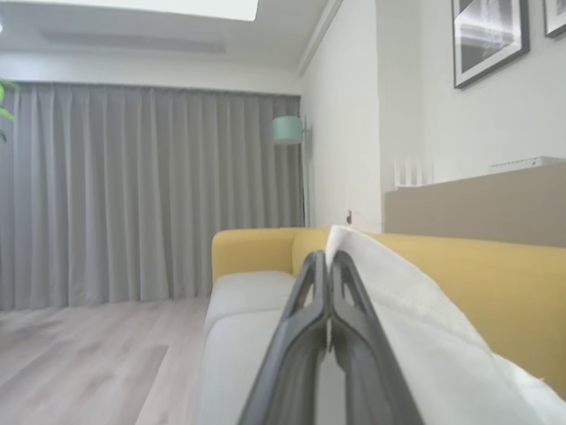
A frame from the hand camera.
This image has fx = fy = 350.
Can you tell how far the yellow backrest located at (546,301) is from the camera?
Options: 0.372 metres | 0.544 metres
0.544 metres
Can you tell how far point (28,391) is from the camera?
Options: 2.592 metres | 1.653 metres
1.653 metres
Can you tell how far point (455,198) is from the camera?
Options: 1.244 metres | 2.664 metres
1.244 metres
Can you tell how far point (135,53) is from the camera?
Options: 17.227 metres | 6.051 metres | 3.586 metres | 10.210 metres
3.586 metres
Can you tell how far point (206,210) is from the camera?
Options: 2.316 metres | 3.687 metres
3.687 metres
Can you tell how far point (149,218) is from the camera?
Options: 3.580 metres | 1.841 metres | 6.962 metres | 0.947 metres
3.580 metres
